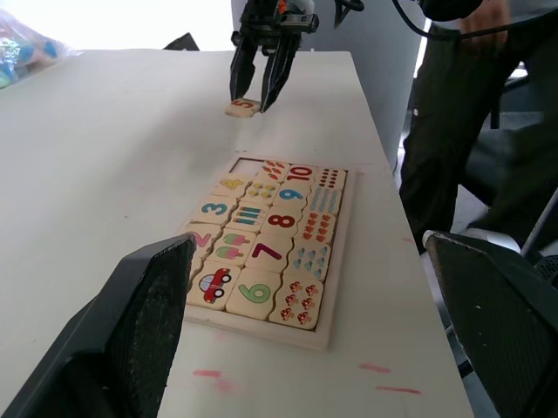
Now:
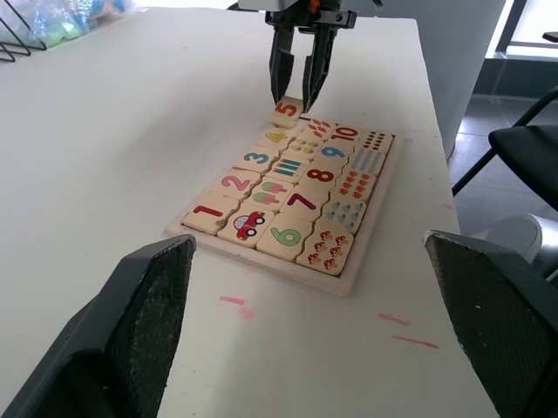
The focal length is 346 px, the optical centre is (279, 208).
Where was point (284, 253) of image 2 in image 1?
[256, 312]
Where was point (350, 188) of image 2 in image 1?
[313, 232]
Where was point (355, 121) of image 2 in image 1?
[307, 159]
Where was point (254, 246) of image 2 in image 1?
[223, 308]
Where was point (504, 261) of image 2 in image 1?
on the gripper
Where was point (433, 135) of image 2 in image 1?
[383, 167]
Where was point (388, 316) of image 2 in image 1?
[368, 366]
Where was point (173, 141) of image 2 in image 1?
[123, 197]
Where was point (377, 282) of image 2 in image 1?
[352, 330]
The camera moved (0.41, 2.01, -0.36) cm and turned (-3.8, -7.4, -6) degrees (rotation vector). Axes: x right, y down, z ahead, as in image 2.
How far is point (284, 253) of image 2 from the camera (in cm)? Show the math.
In image 1: (256, 312)
Lens distortion: small
With the camera's turn undone = (256, 312) rotated by (3.8, 7.4, 6) degrees = (291, 287)
Parallax in y = 287 - 253 = 34 px
Pixels from centre = 287 - 208 = 79 px
Depth = (focal length * move down - pixels from centre * move ahead) / parallax = (346 * 2.01 - 79 * (-0.36)) / 34 = (695.46 - (-28.44)) / 34 = 723.9 / 34 = 21.3 cm
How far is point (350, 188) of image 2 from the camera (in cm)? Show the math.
In image 1: (313, 232)
Lens distortion: small
With the camera's turn undone = (313, 232) rotated by (3.8, 7.4, 6) degrees = (357, 215)
Parallax in y = 215 - 188 = 27 px
Pixels from centre = 215 - 208 = 7 px
Depth = (focal length * move down - pixels from centre * move ahead) / parallax = (346 * 2.01 - 7 * (-0.36)) / 27 = (695.46 - (-2.52)) / 27 = 697.98 / 27 = 25.9 cm
